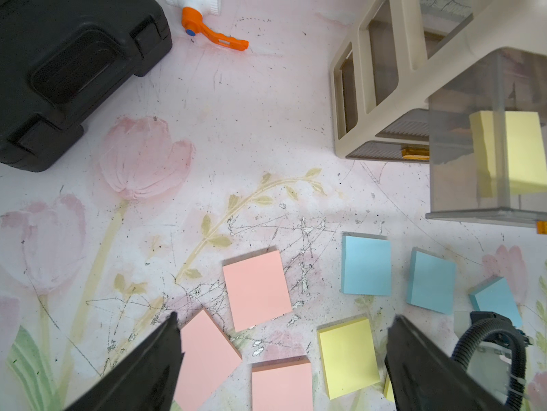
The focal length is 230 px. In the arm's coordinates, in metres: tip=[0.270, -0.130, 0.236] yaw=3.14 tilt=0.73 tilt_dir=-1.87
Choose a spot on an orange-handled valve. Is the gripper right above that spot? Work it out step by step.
Orange-handled valve: pixel (192, 19)
Where the gripper would land: (244, 279)
Gap right in the picture ≈ -0.085 m
Gap up in the picture ≈ 0.328 m
Picture right, in the arm's axes = (cos(yaw), sin(yaw)) = (cos(3.14), sin(3.14)) = (-1.000, 0.002)
Picture up, in the arm's axes = (-sin(yaw), cos(yaw)) = (-0.002, -1.000)
Move = gap right · picture right + gap up · picture up = -0.085 · (-1.000, 0.002) + 0.328 · (-0.002, -1.000) = (0.084, -0.328) m
Goal = tip + move = (0.270, -0.130) + (0.084, -0.328) = (0.354, -0.458) m
Length of the move = √(0.084² + (-0.328)²) = 0.339 m
Lined up (within 0.02 m)? 0.339 ≥ 0.02, so no
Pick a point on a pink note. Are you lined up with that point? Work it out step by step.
Pink note: pixel (213, 358)
Where the gripper would land: (244, 279)
Gap right in the picture ≈ -0.033 m
Gap up in the picture ≈ -0.083 m
Picture right, in the arm's axes = (cos(yaw), sin(yaw)) = (cos(3.14), sin(3.14)) = (-1.000, 0.002)
Picture up, in the arm's axes = (-sin(yaw), cos(yaw)) = (-0.002, -1.000)
Move = gap right · picture right + gap up · picture up = -0.033 · (-1.000, 0.002) + (-0.083) · (-0.002, -1.000) = (0.033, 0.083) m
Goal = tip + move = (0.270, -0.130) + (0.033, 0.083) = (0.303, -0.047) m
Length of the move = √(0.033² + 0.083²) = 0.089 m
Lined up (within 0.02 m)? 0.089 ≥ 0.02, so no
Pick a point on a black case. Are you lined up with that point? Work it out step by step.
Black case: pixel (49, 54)
Where the gripper would land: (244, 279)
Gap right in the picture ≈ -0.211 m
Gap up in the picture ≈ 0.219 m
Picture right, in the arm's axes = (cos(yaw), sin(yaw)) = (cos(3.14), sin(3.14)) = (-1.000, 0.002)
Picture up, in the arm's axes = (-sin(yaw), cos(yaw)) = (-0.002, -1.000)
Move = gap right · picture right + gap up · picture up = -0.211 · (-1.000, 0.002) + 0.219 · (-0.002, -1.000) = (0.211, -0.219) m
Goal = tip + move = (0.270, -0.130) + (0.211, -0.219) = (0.481, -0.349) m
Length of the move = √(0.211² + (-0.219)²) = 0.304 m
Lined up (within 0.02 m)? 0.304 ≥ 0.02, so no
